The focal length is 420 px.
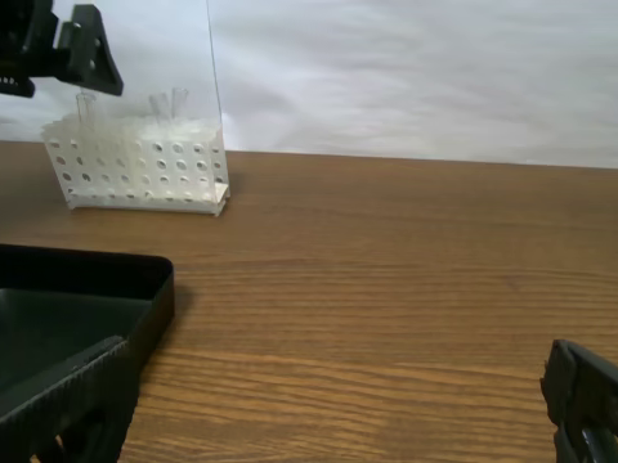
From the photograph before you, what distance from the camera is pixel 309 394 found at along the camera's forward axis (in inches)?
11.14

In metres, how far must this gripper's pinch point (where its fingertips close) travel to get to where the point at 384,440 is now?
0.19

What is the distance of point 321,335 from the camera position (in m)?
0.33

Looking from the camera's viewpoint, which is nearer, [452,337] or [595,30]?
[452,337]

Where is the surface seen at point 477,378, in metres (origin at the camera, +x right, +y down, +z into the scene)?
(0.119, 0.105, 0.289)

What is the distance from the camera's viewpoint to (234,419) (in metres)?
0.27

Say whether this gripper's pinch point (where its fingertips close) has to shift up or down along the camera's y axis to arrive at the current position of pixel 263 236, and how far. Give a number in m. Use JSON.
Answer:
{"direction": "up", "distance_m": 0.027}

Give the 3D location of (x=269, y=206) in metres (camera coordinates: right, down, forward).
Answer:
(-0.045, -0.029, 0.501)

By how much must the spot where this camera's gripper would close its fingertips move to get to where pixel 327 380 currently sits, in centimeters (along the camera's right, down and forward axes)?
(0.6, 7.2, 19.4)

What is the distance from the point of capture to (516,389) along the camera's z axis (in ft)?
0.92

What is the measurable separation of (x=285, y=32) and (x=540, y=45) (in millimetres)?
324

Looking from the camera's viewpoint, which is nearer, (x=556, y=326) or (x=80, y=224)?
(x=556, y=326)

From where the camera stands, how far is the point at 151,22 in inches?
22.27

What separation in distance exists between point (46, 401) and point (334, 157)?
56.7 cm

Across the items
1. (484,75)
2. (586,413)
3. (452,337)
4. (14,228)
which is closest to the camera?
(586,413)

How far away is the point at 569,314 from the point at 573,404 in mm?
308

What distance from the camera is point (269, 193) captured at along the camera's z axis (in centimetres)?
52.9

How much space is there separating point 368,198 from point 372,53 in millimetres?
196

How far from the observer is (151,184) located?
0.47 metres

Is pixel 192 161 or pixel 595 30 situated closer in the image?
pixel 192 161

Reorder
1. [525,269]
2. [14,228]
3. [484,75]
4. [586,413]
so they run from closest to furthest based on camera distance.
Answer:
1. [586,413]
2. [525,269]
3. [14,228]
4. [484,75]

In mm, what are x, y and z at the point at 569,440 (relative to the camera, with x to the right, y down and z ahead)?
(55, 44, 84)

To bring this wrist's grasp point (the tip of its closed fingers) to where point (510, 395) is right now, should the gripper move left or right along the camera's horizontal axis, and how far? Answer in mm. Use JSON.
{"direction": "right", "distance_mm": 130}

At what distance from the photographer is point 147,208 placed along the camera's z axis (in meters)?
0.50

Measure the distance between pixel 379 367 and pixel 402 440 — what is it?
5.7 centimetres

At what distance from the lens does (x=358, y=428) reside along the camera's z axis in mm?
261

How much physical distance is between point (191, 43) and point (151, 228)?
270 mm
